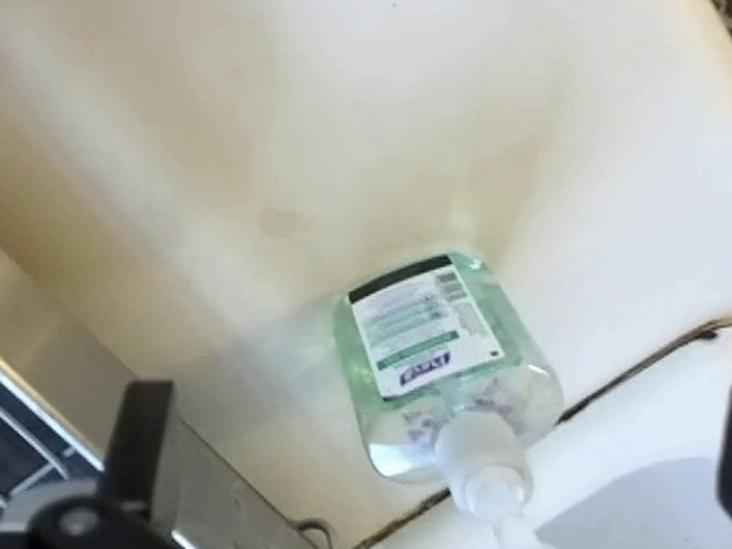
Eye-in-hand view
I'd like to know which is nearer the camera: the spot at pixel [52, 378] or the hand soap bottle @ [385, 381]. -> Closer: the spot at pixel [52, 378]
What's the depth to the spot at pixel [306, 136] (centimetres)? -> The depth is 42.1 centimetres.
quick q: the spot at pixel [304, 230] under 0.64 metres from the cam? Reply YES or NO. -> YES
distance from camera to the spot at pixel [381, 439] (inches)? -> Close to 14.7 inches.
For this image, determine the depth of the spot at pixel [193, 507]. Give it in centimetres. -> About 35.6 centimetres.
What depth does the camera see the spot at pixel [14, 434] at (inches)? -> 15.6 inches.
